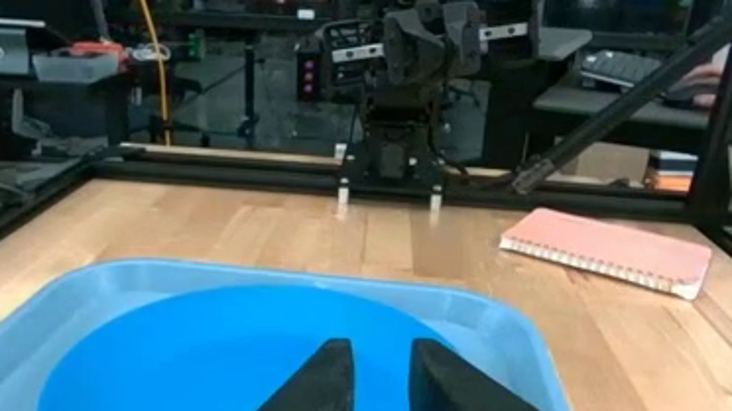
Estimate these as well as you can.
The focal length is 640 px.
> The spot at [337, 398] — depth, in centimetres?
8.0
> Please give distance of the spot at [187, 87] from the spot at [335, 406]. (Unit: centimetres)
358.5
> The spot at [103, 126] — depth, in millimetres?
2284
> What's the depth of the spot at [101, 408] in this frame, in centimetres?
34.1
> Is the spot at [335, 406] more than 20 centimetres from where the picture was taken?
nope
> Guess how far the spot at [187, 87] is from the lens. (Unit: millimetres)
3464
